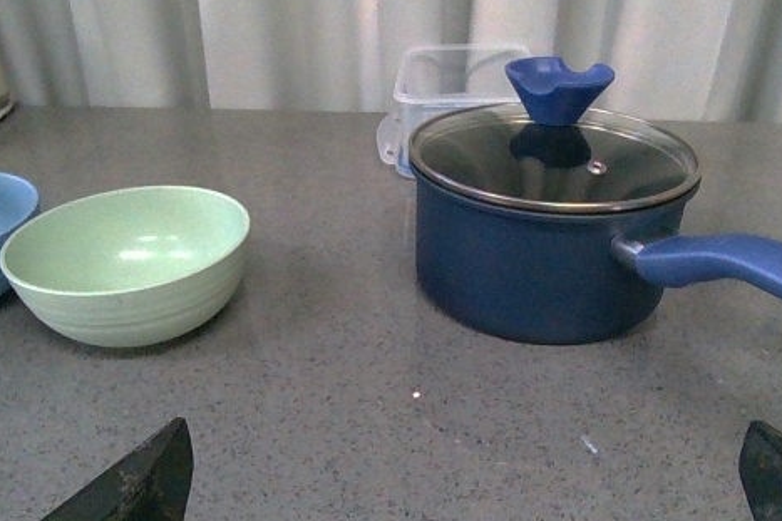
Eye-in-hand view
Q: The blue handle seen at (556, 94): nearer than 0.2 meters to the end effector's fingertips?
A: No.
